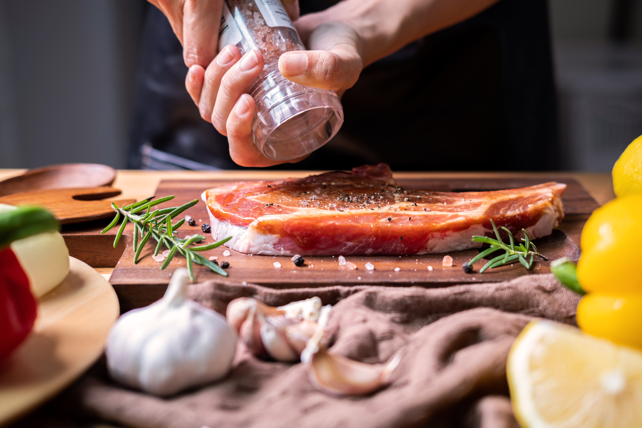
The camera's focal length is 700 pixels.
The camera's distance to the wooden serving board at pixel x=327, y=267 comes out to 38.3 centimeters.
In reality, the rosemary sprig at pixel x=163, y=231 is 4.8 centimeters wide.
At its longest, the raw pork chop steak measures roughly 20.4 centimeters.
